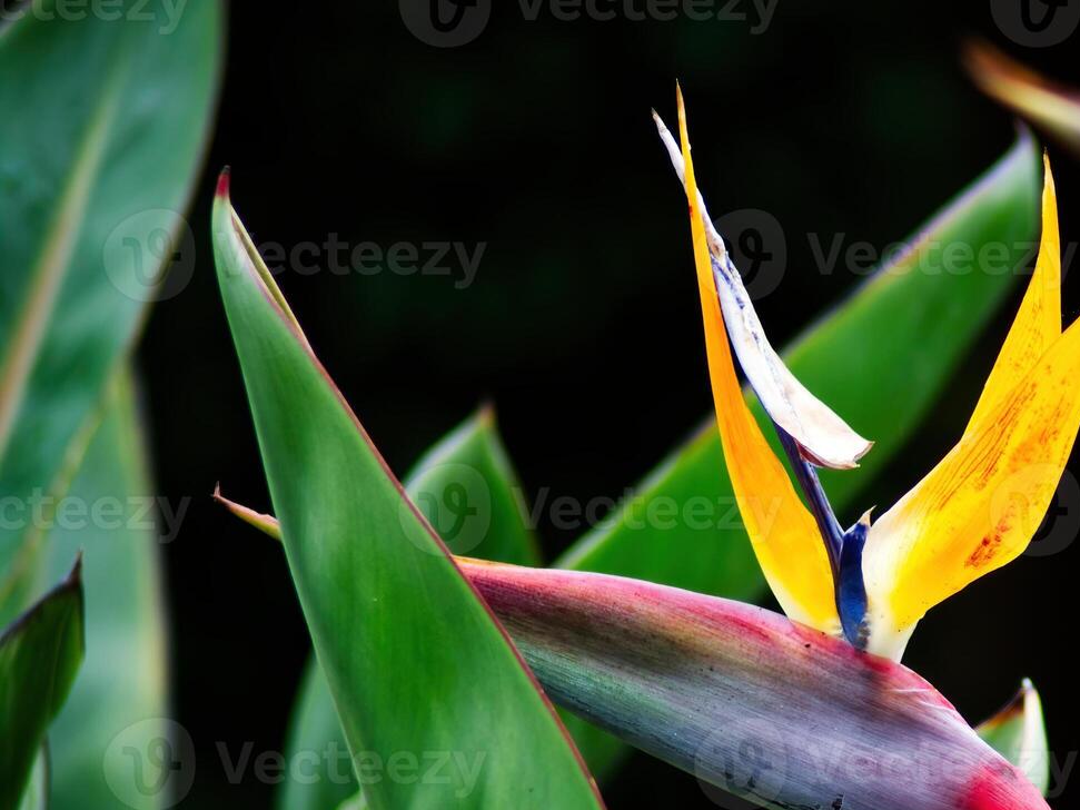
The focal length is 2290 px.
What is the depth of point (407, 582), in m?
0.383
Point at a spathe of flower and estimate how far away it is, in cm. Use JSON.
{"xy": [819, 756], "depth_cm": 39.7}
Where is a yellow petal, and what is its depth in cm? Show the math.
Pixel: (753, 457)
Endpoints: (655, 118), (808, 624)
Apparent span = √((808 - 655)² + (624 - 118)²) = 529 px
Actual span ≈ 9.5 cm
Depth = focal length × actual span / apparent span = 2290 × 9.5 / 529 = 41.1 cm
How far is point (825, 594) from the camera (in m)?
0.417
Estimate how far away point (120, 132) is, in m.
0.580
